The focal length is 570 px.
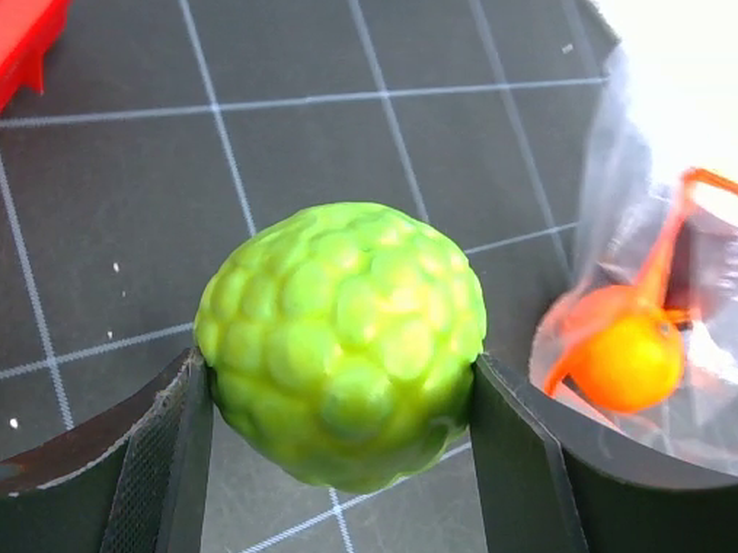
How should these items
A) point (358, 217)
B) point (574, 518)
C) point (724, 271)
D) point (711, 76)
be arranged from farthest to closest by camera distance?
point (711, 76), point (724, 271), point (358, 217), point (574, 518)

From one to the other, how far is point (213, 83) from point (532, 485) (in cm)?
27.2

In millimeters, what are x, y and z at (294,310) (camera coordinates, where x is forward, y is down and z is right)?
(122, 7, -16)

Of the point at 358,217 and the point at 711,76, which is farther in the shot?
the point at 711,76

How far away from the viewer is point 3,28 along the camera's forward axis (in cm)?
19.1

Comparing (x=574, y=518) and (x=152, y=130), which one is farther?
(x=152, y=130)

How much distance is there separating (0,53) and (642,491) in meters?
0.22

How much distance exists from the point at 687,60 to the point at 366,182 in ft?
1.21

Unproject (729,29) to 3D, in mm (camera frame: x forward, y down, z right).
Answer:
(554, -235, 344)

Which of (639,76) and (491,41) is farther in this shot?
(491,41)

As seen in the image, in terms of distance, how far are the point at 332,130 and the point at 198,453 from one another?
24.6 centimetres

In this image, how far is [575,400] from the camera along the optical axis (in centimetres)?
34.8

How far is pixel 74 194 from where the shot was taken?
10.12 inches

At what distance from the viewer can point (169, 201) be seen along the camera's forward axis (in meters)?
0.28

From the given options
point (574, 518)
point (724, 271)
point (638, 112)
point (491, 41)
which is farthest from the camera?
point (491, 41)

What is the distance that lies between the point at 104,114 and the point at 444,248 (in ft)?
0.68

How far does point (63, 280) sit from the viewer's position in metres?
0.25

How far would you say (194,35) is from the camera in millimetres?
305

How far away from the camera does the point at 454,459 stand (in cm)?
31.8

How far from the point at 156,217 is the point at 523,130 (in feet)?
0.86

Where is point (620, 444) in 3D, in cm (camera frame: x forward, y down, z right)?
(8.7, 2.6, 3.8)

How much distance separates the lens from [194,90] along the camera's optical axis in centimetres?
29.7

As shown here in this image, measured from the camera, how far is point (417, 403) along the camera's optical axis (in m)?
0.12
